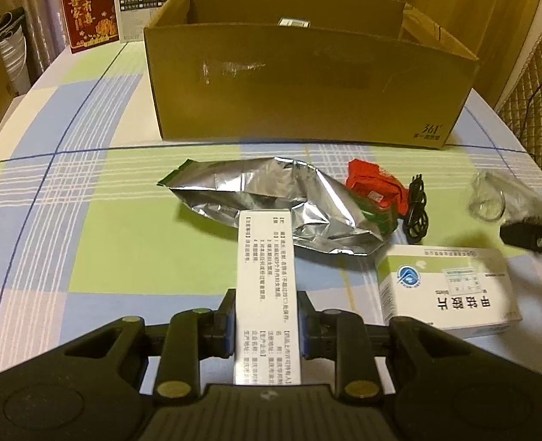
> What's the as-the-crow-flies distance from the red gift box at (88, 10) to the spot at (73, 138)?
approx. 0.311 m
> Quick one: the white medicine box at (447, 290) nearer the lens than the red gift box at (88, 10)?
yes
> Work out how far the white medicine box at (447, 290) is from the open brown cardboard box at (309, 83).
approx. 0.218 m
